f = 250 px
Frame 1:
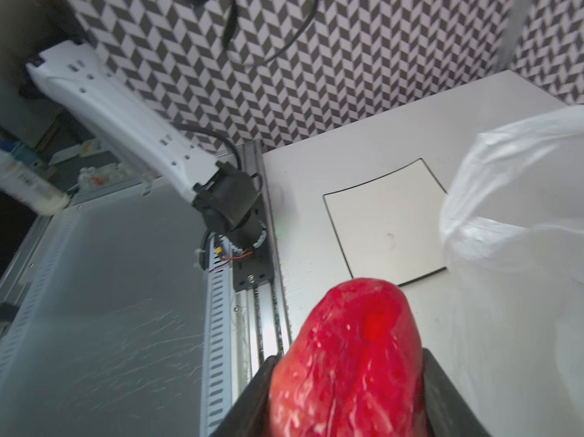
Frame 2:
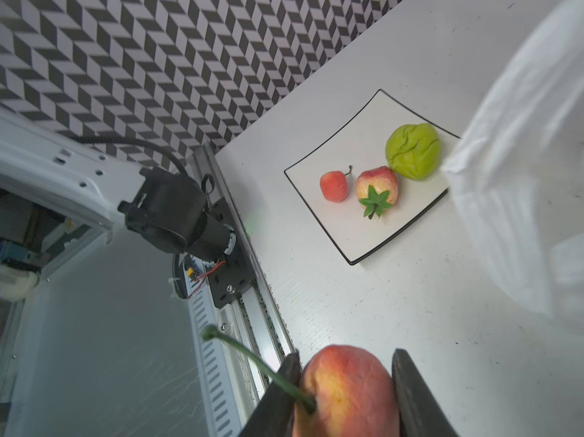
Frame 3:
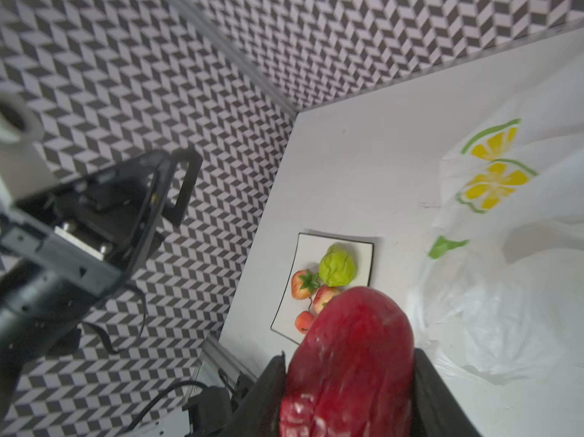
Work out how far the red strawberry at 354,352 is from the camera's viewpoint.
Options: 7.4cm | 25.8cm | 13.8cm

7.4cm

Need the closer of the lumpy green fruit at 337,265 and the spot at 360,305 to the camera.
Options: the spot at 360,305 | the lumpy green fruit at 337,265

the spot at 360,305

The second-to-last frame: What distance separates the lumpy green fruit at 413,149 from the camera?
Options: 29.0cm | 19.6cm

29.0cm

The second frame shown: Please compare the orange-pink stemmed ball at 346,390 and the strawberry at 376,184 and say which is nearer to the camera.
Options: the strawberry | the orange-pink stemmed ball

the orange-pink stemmed ball

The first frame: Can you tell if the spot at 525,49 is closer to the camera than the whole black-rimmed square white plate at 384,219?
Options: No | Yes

No

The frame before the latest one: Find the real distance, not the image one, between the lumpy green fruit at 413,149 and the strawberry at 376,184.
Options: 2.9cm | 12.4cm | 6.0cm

6.0cm

